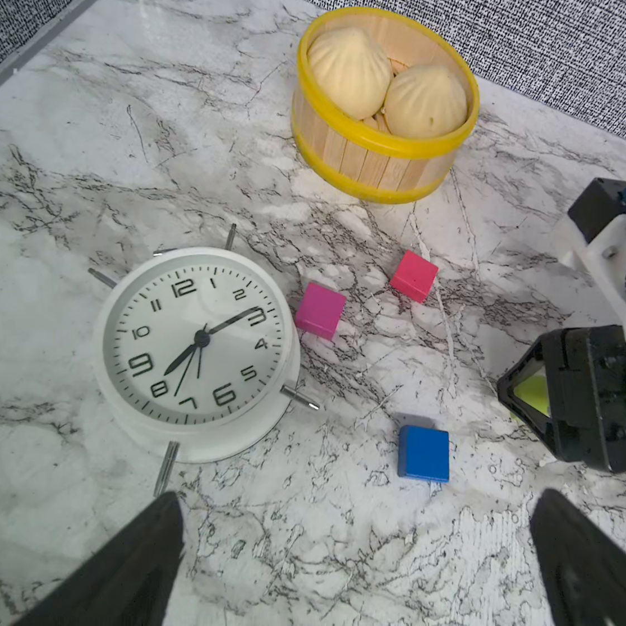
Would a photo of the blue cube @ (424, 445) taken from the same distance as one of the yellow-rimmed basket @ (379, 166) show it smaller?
yes
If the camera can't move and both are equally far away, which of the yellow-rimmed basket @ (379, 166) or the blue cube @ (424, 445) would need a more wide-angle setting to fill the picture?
the yellow-rimmed basket
